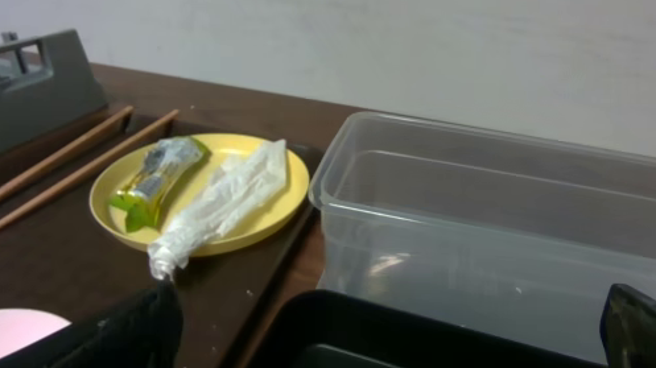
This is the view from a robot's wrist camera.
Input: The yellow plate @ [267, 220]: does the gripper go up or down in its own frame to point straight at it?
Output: down
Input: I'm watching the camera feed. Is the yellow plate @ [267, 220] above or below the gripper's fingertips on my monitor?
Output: above
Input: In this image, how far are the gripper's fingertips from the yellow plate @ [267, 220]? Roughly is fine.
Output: about 12 inches
